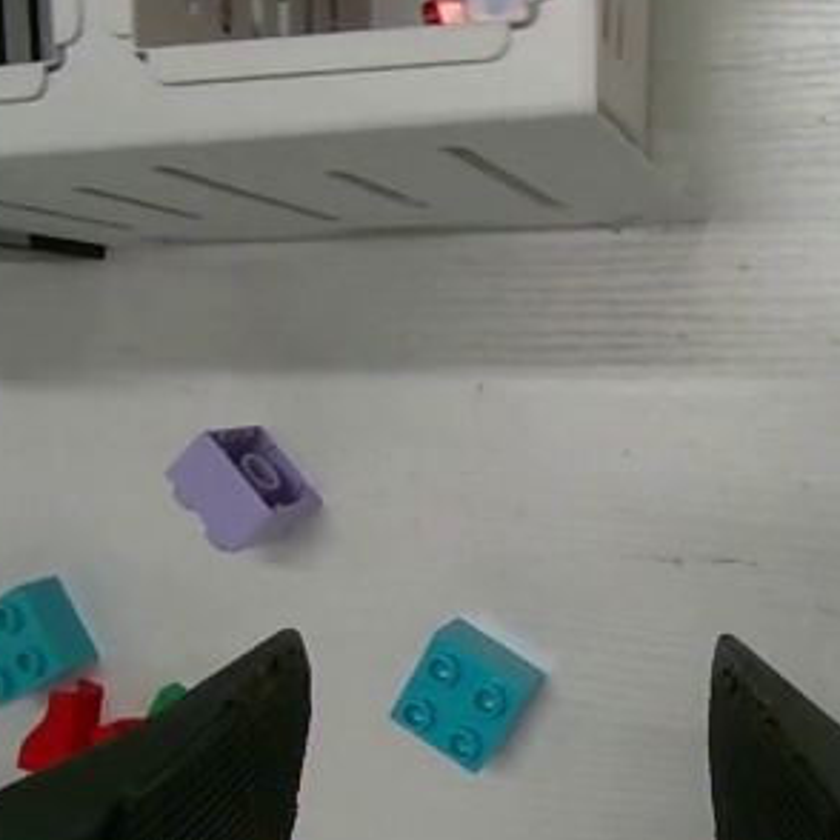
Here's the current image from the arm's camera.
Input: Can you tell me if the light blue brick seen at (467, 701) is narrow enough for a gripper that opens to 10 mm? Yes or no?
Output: No.
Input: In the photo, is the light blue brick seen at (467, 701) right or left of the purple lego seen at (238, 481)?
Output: Right.
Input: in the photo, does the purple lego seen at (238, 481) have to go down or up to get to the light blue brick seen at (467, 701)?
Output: Down.
